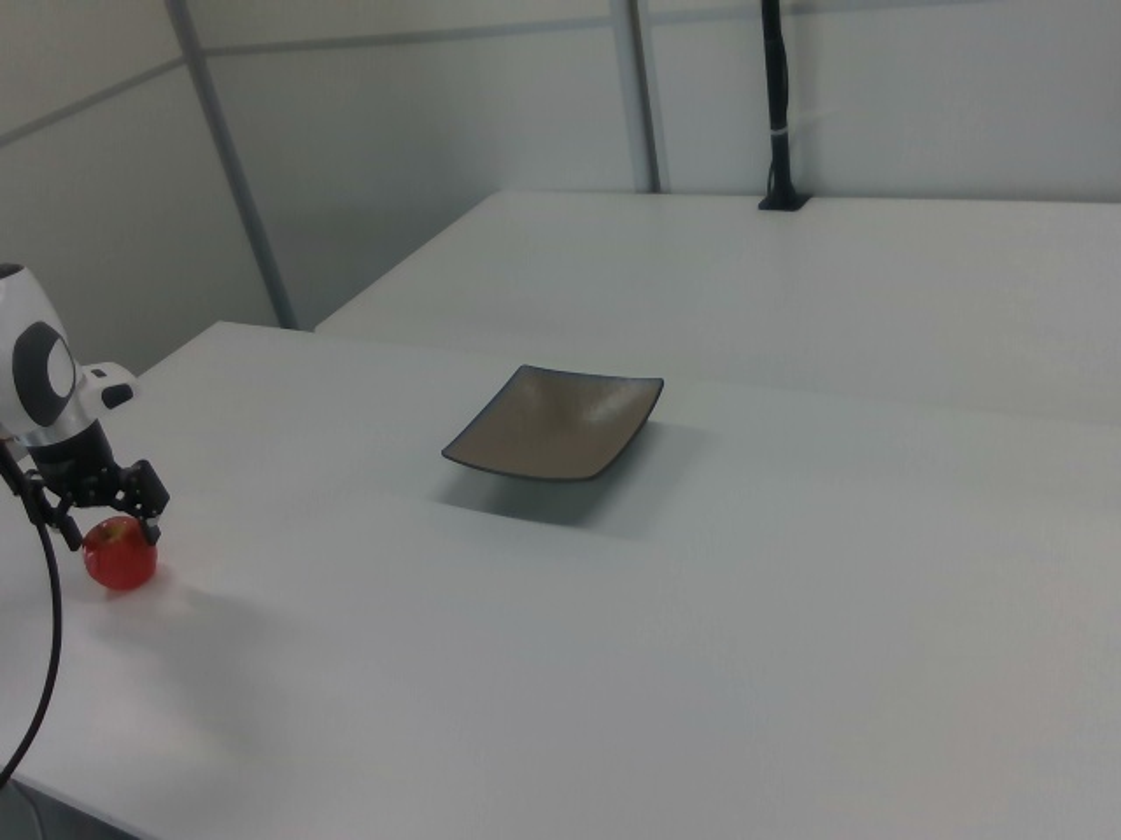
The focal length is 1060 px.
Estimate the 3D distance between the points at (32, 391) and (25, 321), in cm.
8.2
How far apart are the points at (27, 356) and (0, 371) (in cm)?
2.6
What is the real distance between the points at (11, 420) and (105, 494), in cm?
20.8
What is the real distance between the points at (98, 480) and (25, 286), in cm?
23.5
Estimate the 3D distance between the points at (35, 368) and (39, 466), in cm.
18.8
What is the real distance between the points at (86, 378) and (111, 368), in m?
0.04
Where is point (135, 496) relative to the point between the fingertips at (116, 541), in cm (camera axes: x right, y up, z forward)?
3.5, 5.4, -3.2
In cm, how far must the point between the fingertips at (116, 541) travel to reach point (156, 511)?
8.6
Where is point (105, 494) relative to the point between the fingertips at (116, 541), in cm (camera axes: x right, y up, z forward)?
1.4, 5.8, -6.2
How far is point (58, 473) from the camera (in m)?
1.11
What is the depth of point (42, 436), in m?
1.08
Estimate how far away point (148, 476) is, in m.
1.16
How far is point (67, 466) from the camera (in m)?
1.11
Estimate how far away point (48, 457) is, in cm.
109.8
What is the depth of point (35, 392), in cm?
96.2
